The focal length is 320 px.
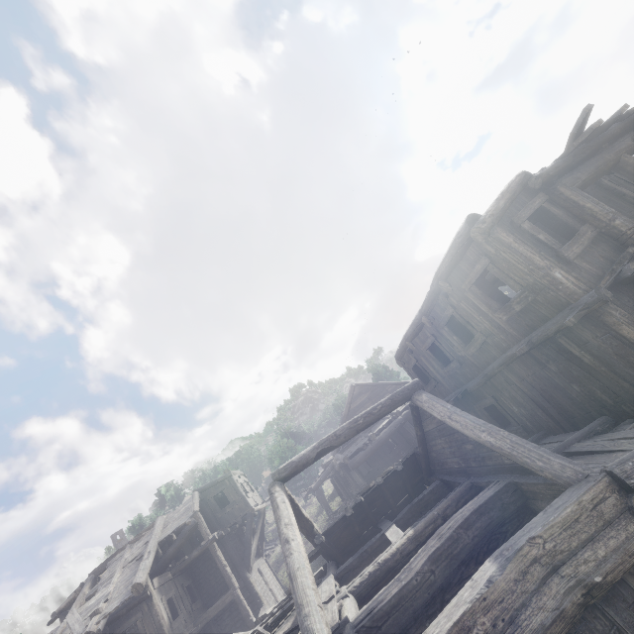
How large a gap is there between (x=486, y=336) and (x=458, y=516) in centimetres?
482

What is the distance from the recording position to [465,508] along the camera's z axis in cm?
652

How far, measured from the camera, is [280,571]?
27875 millimetres

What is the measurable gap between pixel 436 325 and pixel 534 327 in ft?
11.7

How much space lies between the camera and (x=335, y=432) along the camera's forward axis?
919 cm

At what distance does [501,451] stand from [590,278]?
13.0ft

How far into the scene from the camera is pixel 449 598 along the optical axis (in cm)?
572

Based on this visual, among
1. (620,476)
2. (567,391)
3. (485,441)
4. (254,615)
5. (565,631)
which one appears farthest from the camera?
(254,615)

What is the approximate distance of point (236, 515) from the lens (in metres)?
20.4

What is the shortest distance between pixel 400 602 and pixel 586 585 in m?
3.11

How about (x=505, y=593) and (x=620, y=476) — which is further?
(x=620, y=476)

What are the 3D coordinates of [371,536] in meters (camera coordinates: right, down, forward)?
(2.01, 8.03, 11.59)

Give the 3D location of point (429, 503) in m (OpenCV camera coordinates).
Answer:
(3.50, 5.81, 9.86)

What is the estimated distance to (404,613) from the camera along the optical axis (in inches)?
218

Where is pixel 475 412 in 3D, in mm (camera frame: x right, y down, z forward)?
(5913, 3555, 11789)

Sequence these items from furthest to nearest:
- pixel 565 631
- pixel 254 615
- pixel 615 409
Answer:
pixel 254 615
pixel 615 409
pixel 565 631

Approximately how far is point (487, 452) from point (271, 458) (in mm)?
51232

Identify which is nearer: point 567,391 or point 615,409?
point 615,409

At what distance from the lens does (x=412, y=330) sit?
40.8 feet

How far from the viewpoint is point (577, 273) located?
6.57 metres

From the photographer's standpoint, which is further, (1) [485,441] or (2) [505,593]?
(1) [485,441]

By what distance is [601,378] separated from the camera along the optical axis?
6.84 meters

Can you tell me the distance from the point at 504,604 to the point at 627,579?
1555mm
